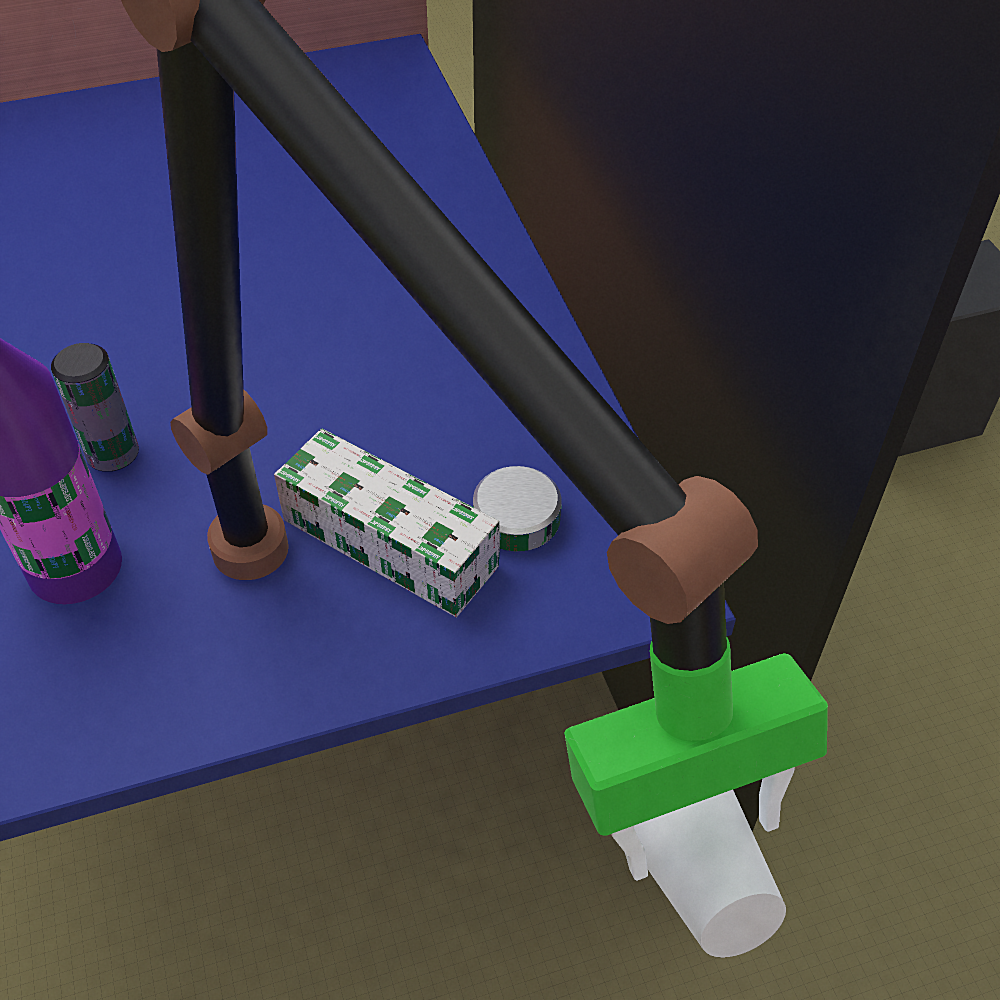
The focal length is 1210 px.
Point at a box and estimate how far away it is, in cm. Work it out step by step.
Position in the image: (389, 521)
Edges: (287, 461), (489, 575)
Apparent span = sqrt((489 - 287)^2 + (575 - 461)^2) = 232 px
Real span: about 21.8 cm
Distance = focal length * real span / apparent span = 1210 * 21.8 / 232 = 113.7 cm
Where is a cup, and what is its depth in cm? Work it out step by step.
Position in the image: (714, 874)
Edges: (668, 898), (762, 855)
Apparent span = sqrt((762 - 668)^2 + (898 - 855)^2) = 103 px
Real span: about 6.6 cm
Distance = focal length * real span / apparent span = 1210 * 6.6 / 103 = 77.5 cm
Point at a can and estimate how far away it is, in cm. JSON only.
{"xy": [95, 406], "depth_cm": 114.4}
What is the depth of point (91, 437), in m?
1.17
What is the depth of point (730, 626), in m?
1.12
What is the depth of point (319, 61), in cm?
170.9
